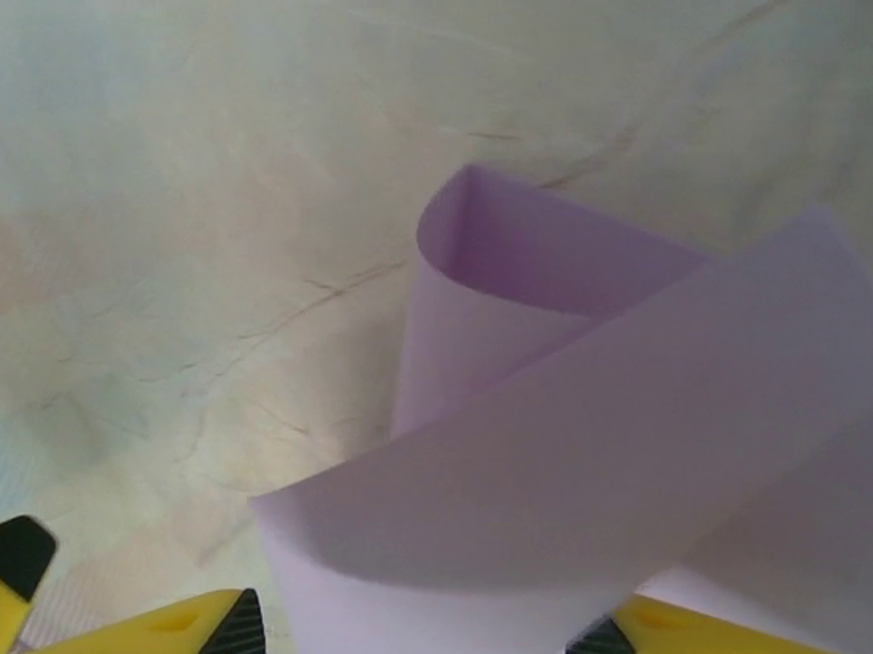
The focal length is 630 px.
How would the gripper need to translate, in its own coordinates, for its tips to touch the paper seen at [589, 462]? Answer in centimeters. 2.3 centimeters to the right; 2.7 centimeters up; 0.1 centimeters forward
